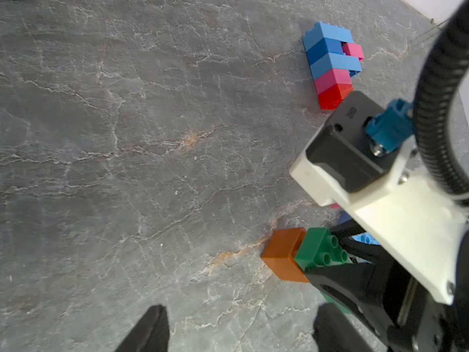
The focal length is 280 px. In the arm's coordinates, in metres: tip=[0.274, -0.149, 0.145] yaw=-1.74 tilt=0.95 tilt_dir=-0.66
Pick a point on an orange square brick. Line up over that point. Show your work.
Orange square brick: pixel (279, 254)
Spot straight below the gripper: (137, 292)
Offset right in the picture ≈ 0.108 m
Offset up in the picture ≈ 0.026 m
Picture right, in the arm's axes = (cos(yaw), sin(yaw)) = (cos(-1.74), sin(-1.74)) = (-0.168, -0.986)
Picture up, in the arm's axes = (-sin(yaw), cos(yaw)) = (0.986, -0.168)
Move = offset right * picture right + offset up * picture up = 0.108 * (-0.168, -0.986) + 0.026 * (0.986, -0.168) = (0.007, -0.111) m
Goal = tip + move = (0.274, -0.149) + (0.007, -0.111) = (0.281, -0.260) m
Distance to move = sqrt(0.007^2 + (-0.111)^2) = 0.111 m
Already lined up (within 0.02 m)? 0.111 >= 0.02, so no
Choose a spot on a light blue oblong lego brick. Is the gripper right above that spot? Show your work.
Light blue oblong lego brick: pixel (331, 61)
Spot straight below the gripper: (137, 292)
Offset right in the picture ≈ 0.195 m
Offset up in the picture ≈ 0.237 m
Picture right, in the arm's axes = (cos(yaw), sin(yaw)) = (cos(-1.74), sin(-1.74)) = (-0.168, -0.986)
Picture up, in the arm's axes = (-sin(yaw), cos(yaw)) = (0.986, -0.168)
Move = offset right * picture right + offset up * picture up = 0.195 * (-0.168, -0.986) + 0.237 * (0.986, -0.168) = (0.201, -0.232) m
Goal = tip + move = (0.274, -0.149) + (0.201, -0.232) = (0.475, -0.381) m
Distance to move = sqrt(0.201^2 + (-0.232)^2) = 0.307 m
Lined up (within 0.02 m)? 0.307 >= 0.02, so no
